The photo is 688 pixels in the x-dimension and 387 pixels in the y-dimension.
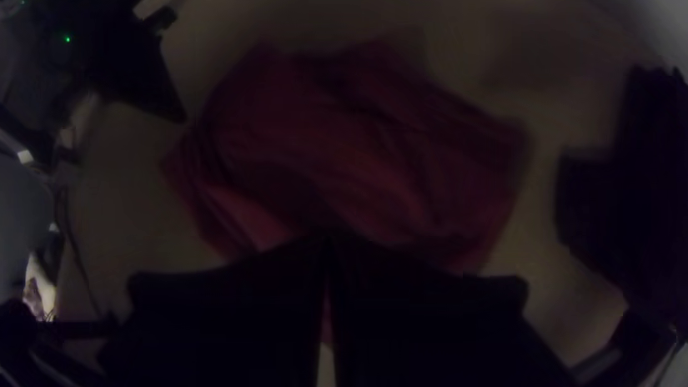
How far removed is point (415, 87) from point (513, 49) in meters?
0.115

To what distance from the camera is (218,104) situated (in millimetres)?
280

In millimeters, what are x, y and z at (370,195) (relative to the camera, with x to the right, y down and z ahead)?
(22, 2, 235)

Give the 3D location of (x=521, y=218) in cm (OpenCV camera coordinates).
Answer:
(14.3, 2.4, 19.9)

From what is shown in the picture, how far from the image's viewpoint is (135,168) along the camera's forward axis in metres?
0.329

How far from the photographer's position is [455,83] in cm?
23.3

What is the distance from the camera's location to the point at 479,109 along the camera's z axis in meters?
0.223

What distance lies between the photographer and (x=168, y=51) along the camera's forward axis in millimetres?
366

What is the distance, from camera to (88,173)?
37.7cm

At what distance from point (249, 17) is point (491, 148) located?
34.1 centimetres

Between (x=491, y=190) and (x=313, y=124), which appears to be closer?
(x=491, y=190)

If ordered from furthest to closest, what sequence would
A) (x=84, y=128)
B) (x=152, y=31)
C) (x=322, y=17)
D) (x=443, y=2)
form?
(x=84, y=128) > (x=322, y=17) > (x=443, y=2) > (x=152, y=31)

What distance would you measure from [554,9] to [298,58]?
31.2 cm

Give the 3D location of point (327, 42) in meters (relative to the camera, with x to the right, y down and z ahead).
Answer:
(-0.017, -0.162, 0.278)

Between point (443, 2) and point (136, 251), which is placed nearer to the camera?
point (443, 2)

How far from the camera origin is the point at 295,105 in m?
0.264

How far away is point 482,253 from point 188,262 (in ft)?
0.941

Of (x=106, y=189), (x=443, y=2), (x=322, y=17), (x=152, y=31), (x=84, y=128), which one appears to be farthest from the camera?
(x=84, y=128)

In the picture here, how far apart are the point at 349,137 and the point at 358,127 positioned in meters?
0.012

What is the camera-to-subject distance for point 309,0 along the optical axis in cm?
29.9

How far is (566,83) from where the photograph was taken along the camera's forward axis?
201 mm

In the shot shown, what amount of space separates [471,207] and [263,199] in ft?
0.583

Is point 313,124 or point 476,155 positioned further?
point 313,124
